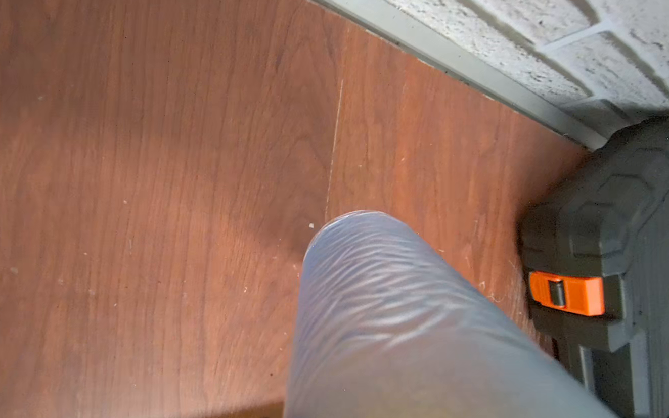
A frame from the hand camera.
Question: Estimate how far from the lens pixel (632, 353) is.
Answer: 371 millimetres.

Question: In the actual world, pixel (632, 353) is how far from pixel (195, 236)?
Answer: 430 millimetres.

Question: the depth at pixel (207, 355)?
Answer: 184 millimetres.

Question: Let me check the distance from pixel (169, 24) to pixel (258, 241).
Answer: 119 millimetres.

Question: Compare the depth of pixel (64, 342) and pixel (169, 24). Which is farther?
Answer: Pixel (169, 24).

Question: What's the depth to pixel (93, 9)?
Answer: 150 millimetres.

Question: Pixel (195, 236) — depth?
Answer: 180 millimetres.

